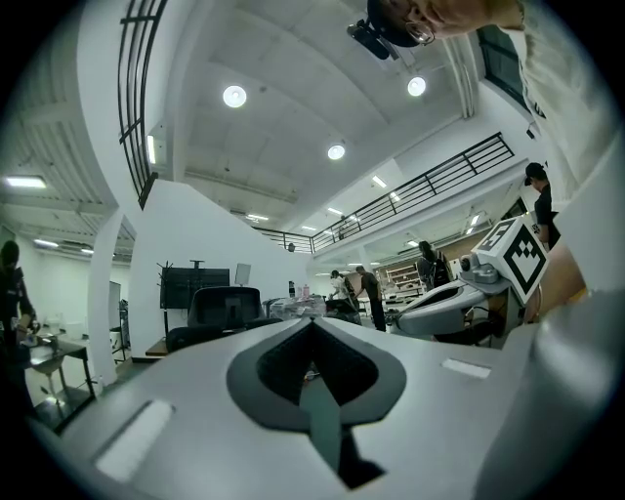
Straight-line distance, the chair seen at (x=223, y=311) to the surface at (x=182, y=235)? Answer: 2.79m
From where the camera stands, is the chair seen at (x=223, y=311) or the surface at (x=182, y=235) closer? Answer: the chair seen at (x=223, y=311)
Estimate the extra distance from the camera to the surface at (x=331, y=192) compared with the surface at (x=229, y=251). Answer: 3.13m
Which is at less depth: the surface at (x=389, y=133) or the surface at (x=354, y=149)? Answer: the surface at (x=389, y=133)
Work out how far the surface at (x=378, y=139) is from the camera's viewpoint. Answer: 4.29m
